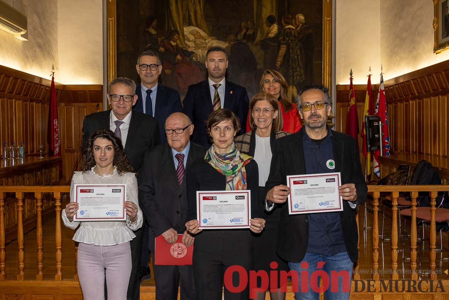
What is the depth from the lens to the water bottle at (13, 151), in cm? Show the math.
Edge pixels: (13, 141), (14, 158)
True size across the line of sight ≈ 30.8 cm
Size in the image = √((14 − 13)² + (158 − 141)²) = 17 px
Focal length ≈ 410 px
Distance from the camera = focal length × true size ÷ size in the image = 410 × 30.8 ÷ 17 = 742.8 cm
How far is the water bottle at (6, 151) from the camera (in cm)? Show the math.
Edge pixels: (6, 142), (6, 159)
True size across the line of sight ≈ 30.6 cm
Size in the image = 159 − 142 = 17 px
Distance from the camera = focal length × true size ÷ size in the image = 410 × 30.6 ÷ 17 = 738.0 cm
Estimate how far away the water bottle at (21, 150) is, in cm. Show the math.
Edge pixels: (21, 141), (22, 157)
True size across the line of sight ≈ 30.8 cm
Size in the image = √((22 − 21)² + (157 − 141)²) = 16 px
Distance from the camera = focal length × true size ÷ size in the image = 410 × 30.8 ÷ 16 = 789.2 cm
